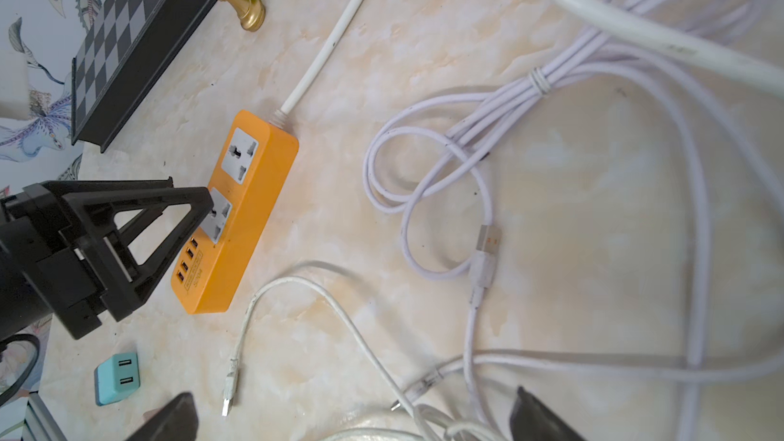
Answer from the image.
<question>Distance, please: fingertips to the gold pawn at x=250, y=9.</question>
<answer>32.5 centimeters from the fingertips.</answer>
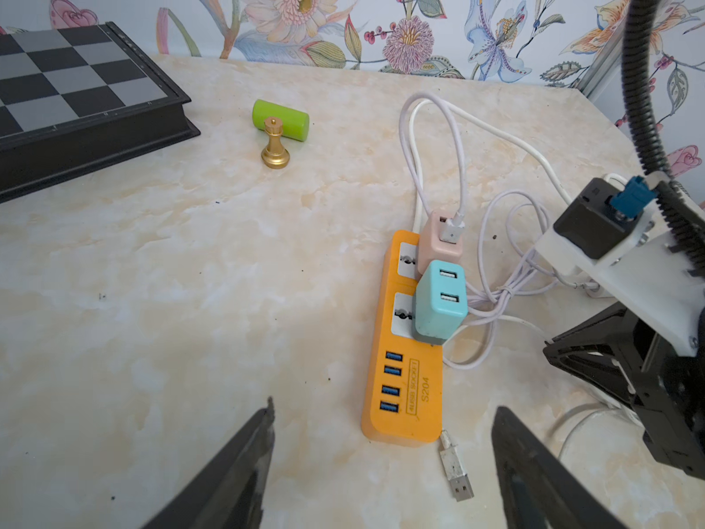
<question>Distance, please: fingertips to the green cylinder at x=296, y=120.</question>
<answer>32.4 centimeters from the fingertips.</answer>
